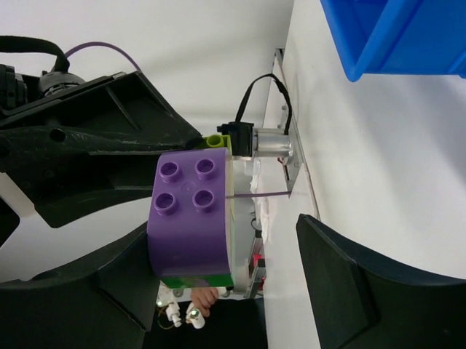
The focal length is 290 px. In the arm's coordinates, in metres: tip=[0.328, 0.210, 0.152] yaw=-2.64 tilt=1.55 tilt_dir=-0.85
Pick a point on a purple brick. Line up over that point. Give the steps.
Purple brick: at (186, 228)
Going straight down, the gripper lands: right of the image
Error right in the image ≈ 0.031 m (as if seen from straight overhead; perspective puts the point's pixel left of the landing spot)
Error up in the image ≈ -0.016 m
Image right, in the arm's axes = (cos(yaw), sin(yaw)) = (cos(-2.64), sin(-2.64)) = (-0.877, -0.481)
Image up, in the arm's axes = (-sin(yaw), cos(yaw)) = (0.481, -0.877)
Move = error right × image right + error up × image up = 0.031 × (-0.877, -0.481) + (-0.016) × (0.481, -0.877) = (-0.035, -0.001) m
Target = tip + move = (0.328, 0.210) + (-0.035, -0.001) = (0.293, 0.209) m
Distance to move = √((-0.035)² + (-0.001)²) = 0.035 m
Lined up to begin with (within 0.02 m)? 0.035 ≥ 0.02, so no
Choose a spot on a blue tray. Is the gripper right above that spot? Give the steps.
Blue tray: at (382, 36)
Going straight down, the gripper lands: right of the image
Error right in the image ≈ 0.048 m (as if seen from straight overhead; perspective puts the point's pixel left of the landing spot)
Error up in the image ≈ 0.090 m
Image right, in the arm's axes = (cos(yaw), sin(yaw)) = (cos(-2.64), sin(-2.64)) = (-0.877, -0.481)
Image up, in the arm's axes = (-sin(yaw), cos(yaw)) = (0.481, -0.877)
Move = error right × image right + error up × image up = 0.048 × (-0.877, -0.481) + 0.090 × (0.481, -0.877) = (0.001, -0.102) m
Target = tip + move = (0.328, 0.210) + (0.001, -0.102) = (0.329, 0.108) m
Distance to move = √(0.001² + (-0.102)²) = 0.102 m
Lined up (within 0.02 m)? 0.102 ≥ 0.02, so no
